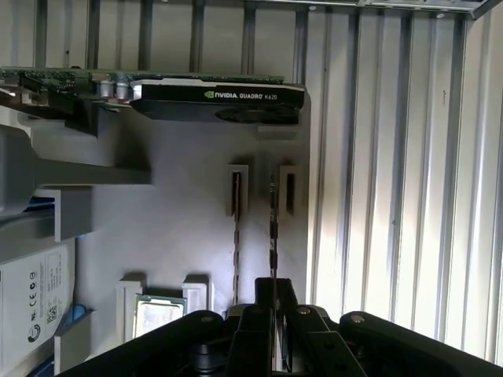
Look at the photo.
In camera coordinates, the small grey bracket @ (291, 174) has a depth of 227 mm.
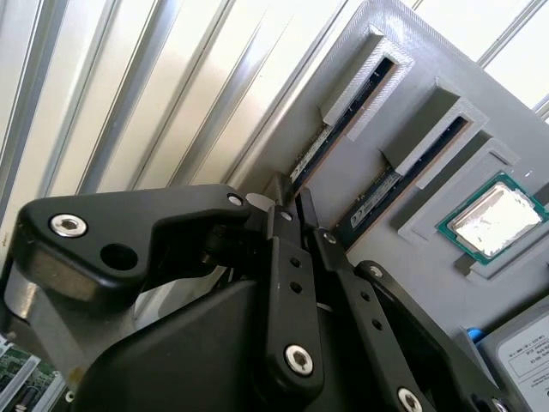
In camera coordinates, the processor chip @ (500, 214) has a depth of 153 mm.
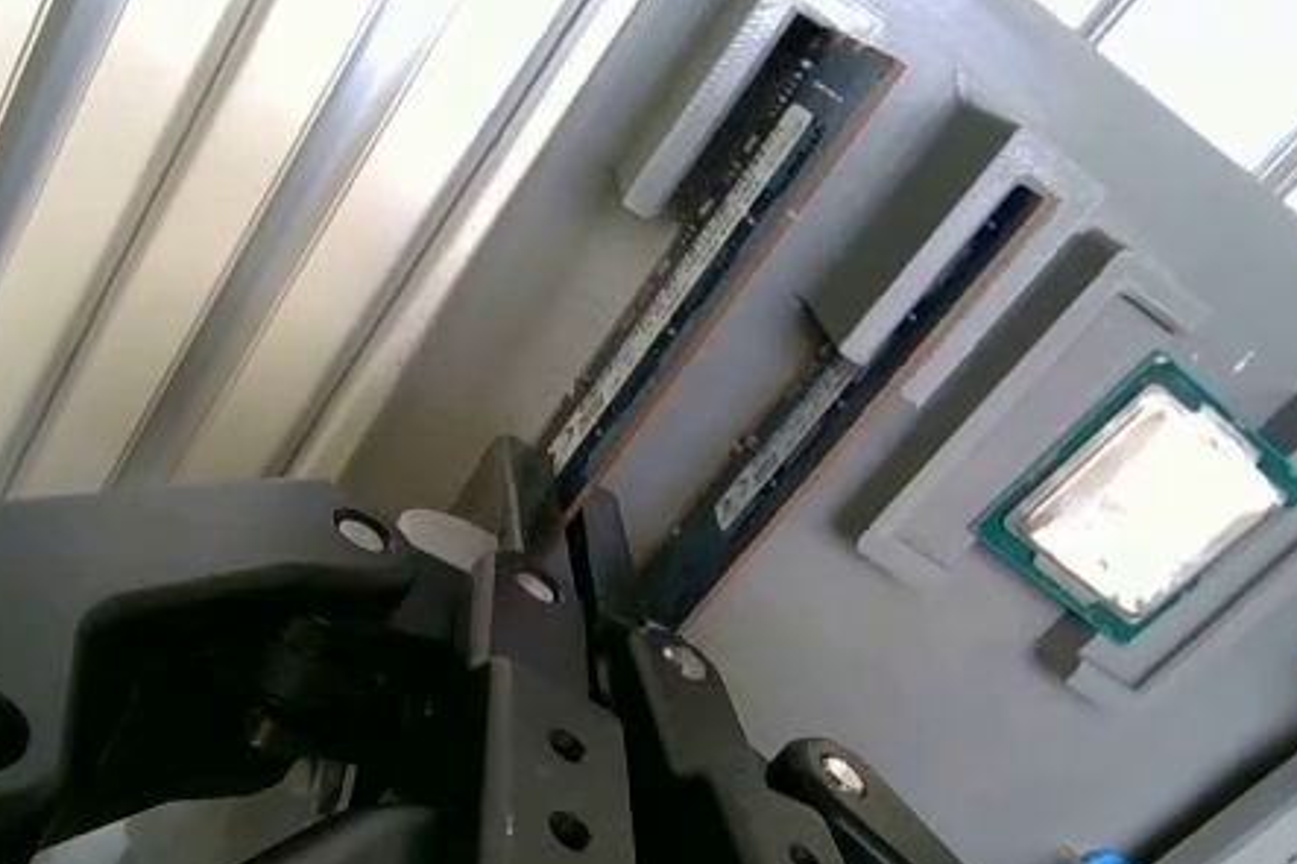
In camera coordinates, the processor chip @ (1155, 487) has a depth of 176 mm.
